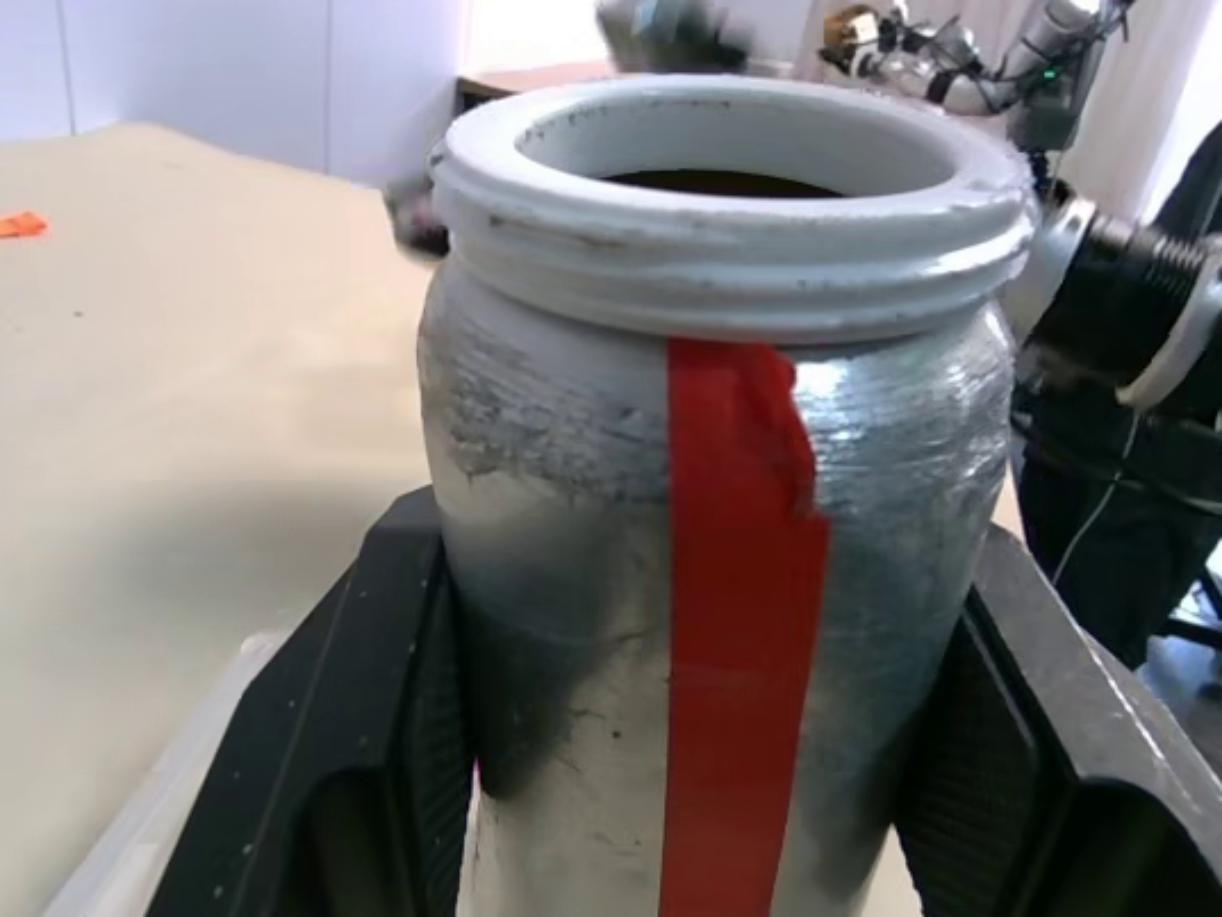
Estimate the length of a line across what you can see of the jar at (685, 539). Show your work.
True size ≈ 3.9 cm
Edges: (442, 518), (972, 565)
Apparent size = √((972 − 442)² + (565 − 518)²) = 532 px
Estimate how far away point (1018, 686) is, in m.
0.06
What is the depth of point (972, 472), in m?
0.06
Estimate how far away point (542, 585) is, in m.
0.06
